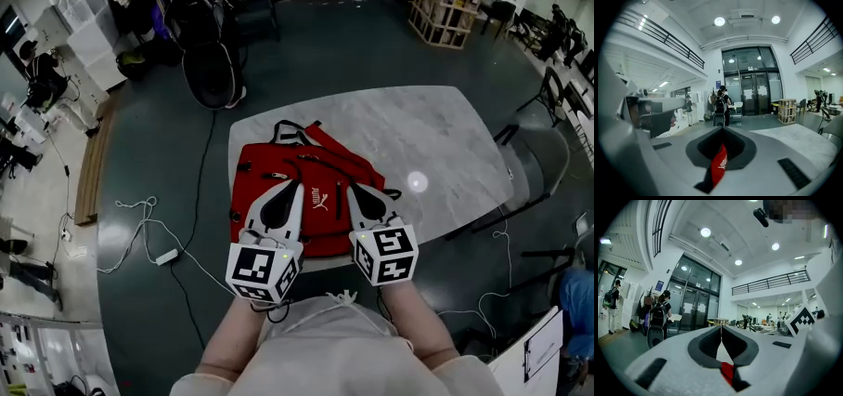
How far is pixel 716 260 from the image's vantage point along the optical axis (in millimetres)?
4294

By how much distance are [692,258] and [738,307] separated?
5919 mm

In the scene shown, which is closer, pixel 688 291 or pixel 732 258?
pixel 688 291

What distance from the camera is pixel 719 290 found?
15.734ft

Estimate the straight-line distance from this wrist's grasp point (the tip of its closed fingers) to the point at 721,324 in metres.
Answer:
2.688

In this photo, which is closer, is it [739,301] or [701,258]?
[701,258]

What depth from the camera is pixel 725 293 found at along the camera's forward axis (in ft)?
15.556

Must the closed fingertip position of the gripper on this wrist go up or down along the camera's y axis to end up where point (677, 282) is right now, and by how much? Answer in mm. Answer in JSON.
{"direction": "up", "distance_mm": 886}

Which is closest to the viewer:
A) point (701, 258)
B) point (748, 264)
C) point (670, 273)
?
point (670, 273)

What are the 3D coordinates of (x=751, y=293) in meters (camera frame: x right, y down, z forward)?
(2.316, -0.355, 4.043)

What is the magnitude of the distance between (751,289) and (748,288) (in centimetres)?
27.5

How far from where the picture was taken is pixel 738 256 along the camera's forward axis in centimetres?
383.3

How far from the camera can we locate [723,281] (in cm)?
484.3

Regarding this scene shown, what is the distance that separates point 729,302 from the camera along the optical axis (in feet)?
16.337

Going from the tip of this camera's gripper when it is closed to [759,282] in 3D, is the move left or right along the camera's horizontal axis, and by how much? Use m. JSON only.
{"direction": "right", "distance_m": 2.923}

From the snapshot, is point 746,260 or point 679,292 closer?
point 679,292

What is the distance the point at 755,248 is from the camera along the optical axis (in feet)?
9.719

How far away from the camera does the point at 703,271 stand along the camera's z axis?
3.993 m

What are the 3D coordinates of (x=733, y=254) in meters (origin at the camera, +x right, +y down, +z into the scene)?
(0.963, -3.285, 3.682)

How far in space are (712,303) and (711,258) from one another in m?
3.233

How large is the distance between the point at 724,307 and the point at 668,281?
393.5 centimetres

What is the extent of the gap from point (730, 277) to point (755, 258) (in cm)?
287.7

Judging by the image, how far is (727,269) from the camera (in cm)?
516.0

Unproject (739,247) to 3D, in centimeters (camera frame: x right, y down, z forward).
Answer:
(128.2, -347.4, 314.8)

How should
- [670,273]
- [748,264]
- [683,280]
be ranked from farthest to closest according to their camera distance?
[748,264]
[683,280]
[670,273]

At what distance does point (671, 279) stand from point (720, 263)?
154.35 inches

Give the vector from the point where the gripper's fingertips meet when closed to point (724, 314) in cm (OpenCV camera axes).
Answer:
(33.5, 127.0, 424.9)
